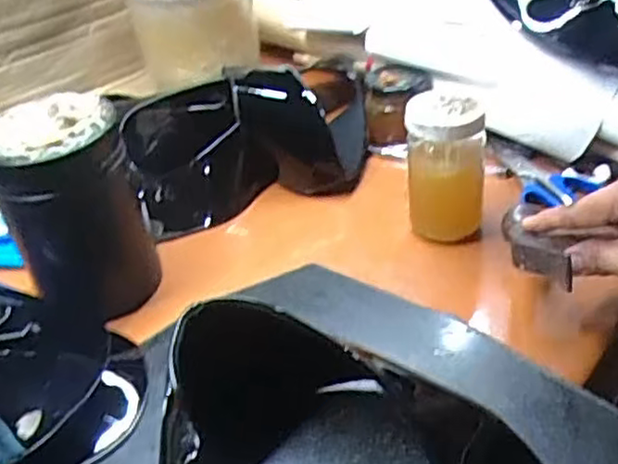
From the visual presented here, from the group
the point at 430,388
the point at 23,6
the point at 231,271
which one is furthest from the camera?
the point at 23,6

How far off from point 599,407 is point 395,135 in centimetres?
37.0

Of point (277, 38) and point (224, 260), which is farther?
point (277, 38)

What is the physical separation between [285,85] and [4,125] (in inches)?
9.84

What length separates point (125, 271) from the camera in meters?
0.51

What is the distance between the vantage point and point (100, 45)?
79.2 cm

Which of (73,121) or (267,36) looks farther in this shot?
(267,36)

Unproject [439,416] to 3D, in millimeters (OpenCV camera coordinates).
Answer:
(71, 99, 360)

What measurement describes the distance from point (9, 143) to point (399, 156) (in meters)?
0.36

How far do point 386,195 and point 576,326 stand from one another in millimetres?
214

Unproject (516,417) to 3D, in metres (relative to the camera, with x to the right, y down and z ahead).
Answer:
(0.120, 0.107, 0.383)

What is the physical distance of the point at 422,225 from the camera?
1.783 ft

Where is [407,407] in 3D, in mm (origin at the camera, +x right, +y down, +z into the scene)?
(53, 94, 357)

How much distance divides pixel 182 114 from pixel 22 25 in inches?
8.97

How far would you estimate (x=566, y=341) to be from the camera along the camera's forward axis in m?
0.45

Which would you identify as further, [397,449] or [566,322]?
[566,322]

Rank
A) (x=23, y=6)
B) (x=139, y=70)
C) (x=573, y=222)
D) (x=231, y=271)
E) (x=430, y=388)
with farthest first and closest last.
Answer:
1. (x=139, y=70)
2. (x=23, y=6)
3. (x=231, y=271)
4. (x=573, y=222)
5. (x=430, y=388)

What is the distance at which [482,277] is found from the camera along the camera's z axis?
512mm

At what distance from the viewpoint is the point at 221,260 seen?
0.55m

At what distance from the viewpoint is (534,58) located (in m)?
0.65

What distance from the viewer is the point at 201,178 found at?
631 mm

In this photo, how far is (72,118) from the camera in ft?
1.48

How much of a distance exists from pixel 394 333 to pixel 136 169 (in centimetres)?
30.8
